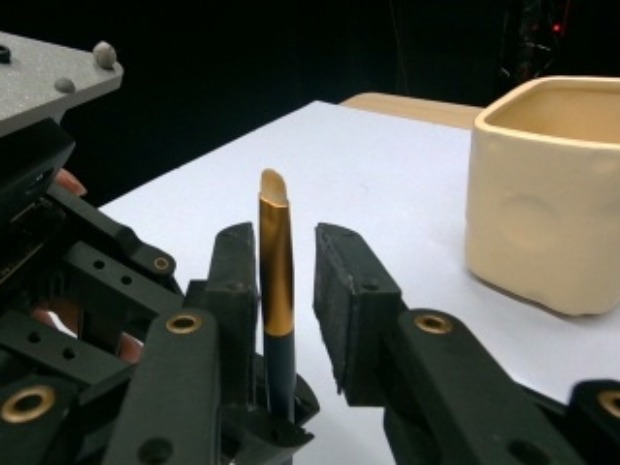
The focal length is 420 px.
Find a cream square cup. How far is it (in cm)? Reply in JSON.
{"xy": [562, 237], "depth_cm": 21.2}
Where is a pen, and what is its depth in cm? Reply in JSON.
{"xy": [274, 204], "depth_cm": 6.2}
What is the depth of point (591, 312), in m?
0.229
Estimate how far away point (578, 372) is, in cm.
21.6
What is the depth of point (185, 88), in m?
1.274
